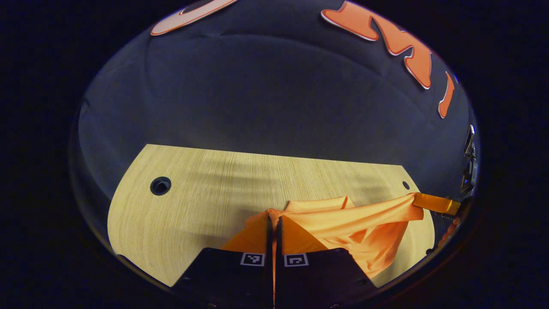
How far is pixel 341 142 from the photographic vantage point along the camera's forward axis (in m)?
0.33

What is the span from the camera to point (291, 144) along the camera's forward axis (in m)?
0.34

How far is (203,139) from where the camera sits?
30.1cm

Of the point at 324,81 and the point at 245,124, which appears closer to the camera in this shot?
the point at 324,81

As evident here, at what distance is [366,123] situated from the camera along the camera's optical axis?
0.924ft

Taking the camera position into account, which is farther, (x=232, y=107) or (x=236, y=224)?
(x=232, y=107)

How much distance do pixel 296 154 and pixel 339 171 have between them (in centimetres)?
14.0

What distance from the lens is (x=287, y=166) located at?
1.133 feet

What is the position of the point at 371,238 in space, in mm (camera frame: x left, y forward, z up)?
(-210, 188, -199)

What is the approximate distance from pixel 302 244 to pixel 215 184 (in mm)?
230

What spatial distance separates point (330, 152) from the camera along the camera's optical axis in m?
0.37

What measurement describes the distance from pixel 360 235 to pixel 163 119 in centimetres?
52.0

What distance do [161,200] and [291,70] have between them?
1.203 ft

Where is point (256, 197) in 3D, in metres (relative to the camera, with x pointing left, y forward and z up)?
(0.035, 0.259, -0.090)

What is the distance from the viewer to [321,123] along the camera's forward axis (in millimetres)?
285

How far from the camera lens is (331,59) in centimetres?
16.5

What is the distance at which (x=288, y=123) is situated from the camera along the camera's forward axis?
0.930 ft

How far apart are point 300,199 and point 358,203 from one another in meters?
0.16

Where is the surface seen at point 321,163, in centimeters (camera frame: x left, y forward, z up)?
(-13.8, 38.2, -1.9)

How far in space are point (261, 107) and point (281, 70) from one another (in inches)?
3.54

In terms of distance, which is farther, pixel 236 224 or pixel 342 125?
pixel 342 125
